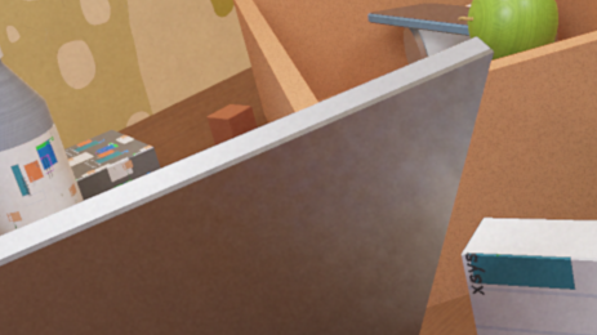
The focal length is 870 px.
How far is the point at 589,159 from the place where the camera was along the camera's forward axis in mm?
450

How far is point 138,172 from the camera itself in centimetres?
70.2

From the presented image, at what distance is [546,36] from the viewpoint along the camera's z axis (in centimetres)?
57.7

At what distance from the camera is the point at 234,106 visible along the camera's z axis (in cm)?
77.9

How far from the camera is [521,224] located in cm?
36.3
